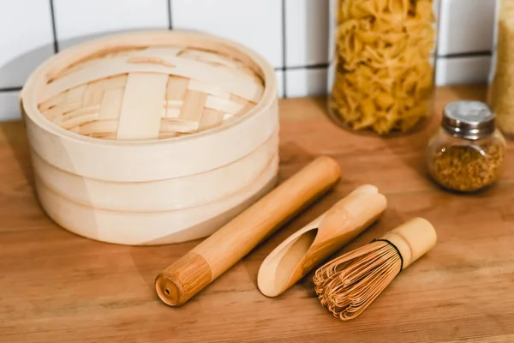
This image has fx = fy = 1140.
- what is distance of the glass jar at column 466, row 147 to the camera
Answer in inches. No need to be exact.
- 38 in
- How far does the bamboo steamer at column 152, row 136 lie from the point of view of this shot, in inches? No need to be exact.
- 35 in
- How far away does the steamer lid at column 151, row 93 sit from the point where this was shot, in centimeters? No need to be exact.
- 91 cm
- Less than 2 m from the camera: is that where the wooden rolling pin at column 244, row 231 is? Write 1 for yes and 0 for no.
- 1
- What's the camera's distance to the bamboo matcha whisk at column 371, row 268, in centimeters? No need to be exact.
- 86 cm
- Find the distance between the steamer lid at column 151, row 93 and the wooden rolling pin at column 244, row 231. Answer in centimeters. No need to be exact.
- 13 cm
